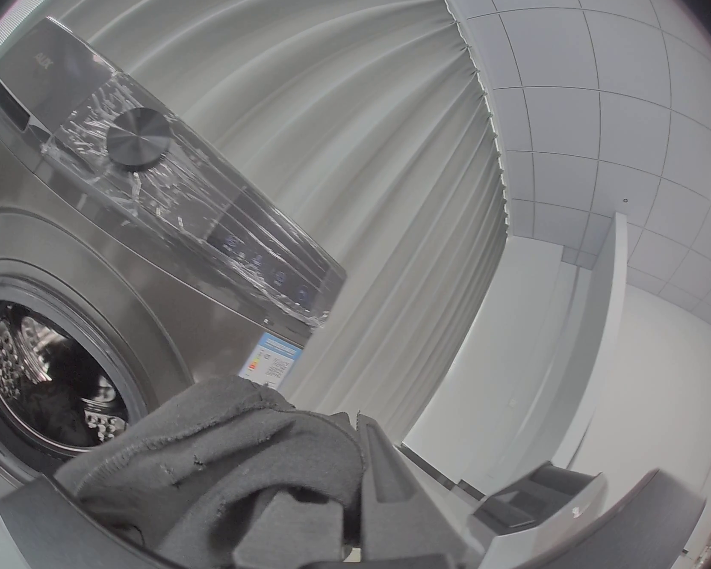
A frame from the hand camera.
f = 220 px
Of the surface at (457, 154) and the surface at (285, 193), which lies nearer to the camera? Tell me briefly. The surface at (285, 193) is in front.
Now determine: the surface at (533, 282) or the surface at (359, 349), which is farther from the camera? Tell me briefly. The surface at (533, 282) is further.
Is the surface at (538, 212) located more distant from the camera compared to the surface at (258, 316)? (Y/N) Y.
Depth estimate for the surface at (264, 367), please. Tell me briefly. It's about 0.264 m away.
